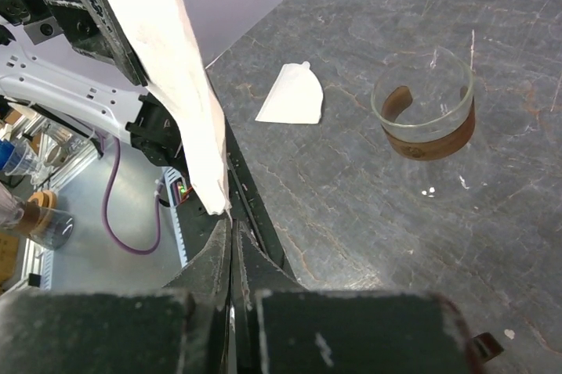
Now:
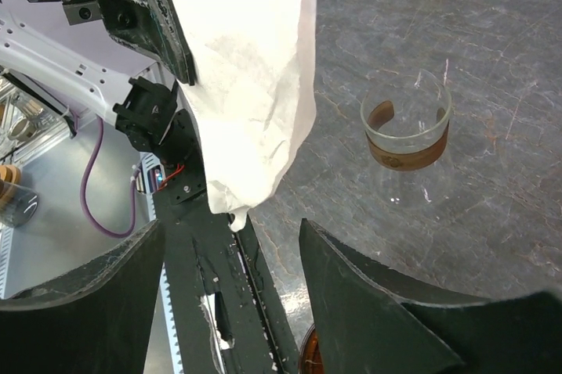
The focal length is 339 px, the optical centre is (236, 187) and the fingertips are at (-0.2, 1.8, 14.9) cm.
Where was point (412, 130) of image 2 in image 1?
[433, 114]
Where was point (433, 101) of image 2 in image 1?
[458, 79]
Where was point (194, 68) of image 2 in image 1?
[142, 67]
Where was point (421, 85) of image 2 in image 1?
[438, 64]
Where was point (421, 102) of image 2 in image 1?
[446, 81]
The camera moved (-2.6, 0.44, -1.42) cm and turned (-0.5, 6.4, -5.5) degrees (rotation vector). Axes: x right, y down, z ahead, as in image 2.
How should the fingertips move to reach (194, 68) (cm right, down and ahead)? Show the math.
In image 1: (142, 67)
Lens distortion: small
Corrected for the turn = (142, 67) rotated by (0.5, -6.4, 5.5) degrees = (112, 49)
Parallax in x = 112 - 194 = -82 px
Pixels from centre = 112 - 236 = -124 px
Depth = (focal length * move right - pixels from centre * move ahead) / parallax = (339 * (-2.6) - (-124) * (-1.42)) / (-82) = (-881.4 - 176.08) / (-82) = -1057.48 / (-82) = 12.9 cm
Right of the camera = (x - centre x) * depth / focal length = (194 - 236) * 12.9 / 339 = -1.6 cm
Down from the camera = (y - centre y) * depth / focal length = (68 - 187) * 12.9 / 339 = -4.5 cm
From the fingertips = (right, down, depth) - fingertips = (-1.6, -4.5, 12.9) - (-0.2, 1.8, 14.9) = (-1.4, -6.3, -2.0) cm
Between the fingers? no
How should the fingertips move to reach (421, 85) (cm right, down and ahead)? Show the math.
In image 1: (438, 64)
Lens distortion: small
Corrected for the turn = (438, 64) rotated by (0.5, -6.4, 5.5) degrees = (400, 85)
Parallax in x = 400 - 421 = -21 px
Pixels from centre = 400 - 236 = 164 px
Depth = (focal length * move right - pixels from centre * move ahead) / parallax = (339 * (-2.6) - 164 * (-1.42)) / (-21) = (-881.4 - (-232.88)) / (-21) = -648.52 / (-21) = 30.9 cm
Right of the camera: about 17.1 cm
Down from the camera: about -9.4 cm
From the fingertips = (right, down, depth) - fingertips = (17.1, -9.4, 30.9) - (-0.2, 1.8, 14.9) = (17.3, -11.2, 16.0) cm
Between the fingers? no
